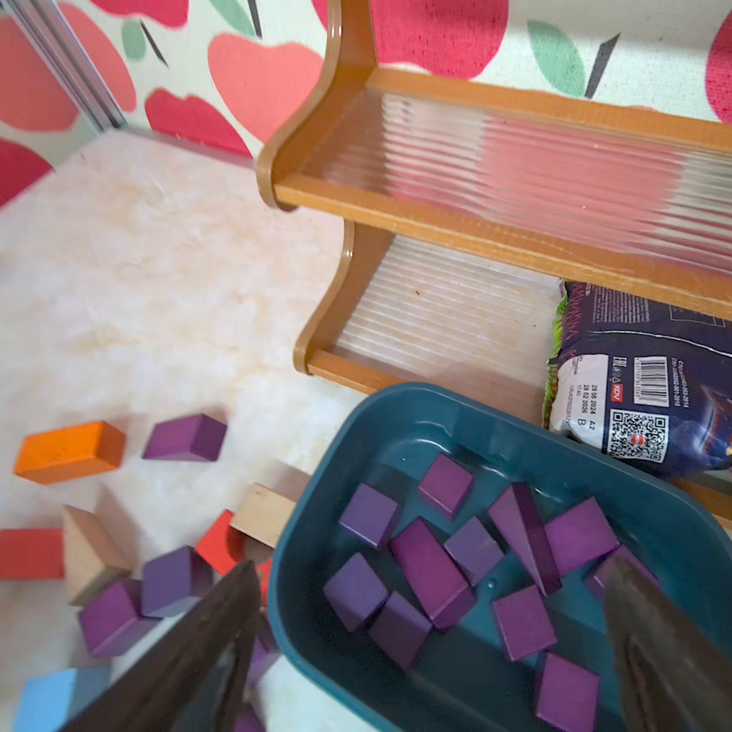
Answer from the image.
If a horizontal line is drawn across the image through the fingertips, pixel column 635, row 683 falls below it.
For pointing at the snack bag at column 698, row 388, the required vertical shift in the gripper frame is down.
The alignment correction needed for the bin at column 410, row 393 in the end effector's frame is 0.5 in left and 2.7 in down.
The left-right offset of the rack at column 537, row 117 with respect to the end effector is 2.9 in right.
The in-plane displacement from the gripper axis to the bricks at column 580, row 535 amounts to 3.8 in right and 5.2 in down.
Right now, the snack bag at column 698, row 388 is 9.3 in from the gripper tips.
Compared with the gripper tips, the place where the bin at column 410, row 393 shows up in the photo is higher.
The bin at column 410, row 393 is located 7.6 in from the end effector's fingertips.
